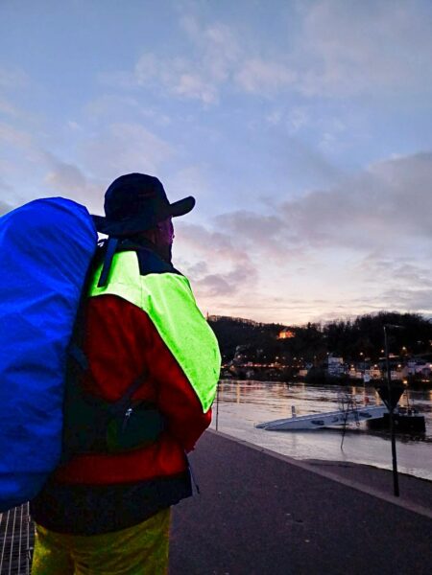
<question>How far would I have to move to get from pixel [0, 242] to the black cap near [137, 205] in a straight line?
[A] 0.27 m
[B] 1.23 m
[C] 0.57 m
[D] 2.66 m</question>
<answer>[C] 0.57 m</answer>
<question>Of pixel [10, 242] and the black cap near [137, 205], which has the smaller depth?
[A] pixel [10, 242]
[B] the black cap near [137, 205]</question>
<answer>[A] pixel [10, 242]</answer>
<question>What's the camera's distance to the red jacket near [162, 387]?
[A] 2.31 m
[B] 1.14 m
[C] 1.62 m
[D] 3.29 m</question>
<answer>[C] 1.62 m</answer>
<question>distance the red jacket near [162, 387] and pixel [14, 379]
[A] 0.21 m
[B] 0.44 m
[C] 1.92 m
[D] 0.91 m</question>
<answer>[B] 0.44 m</answer>
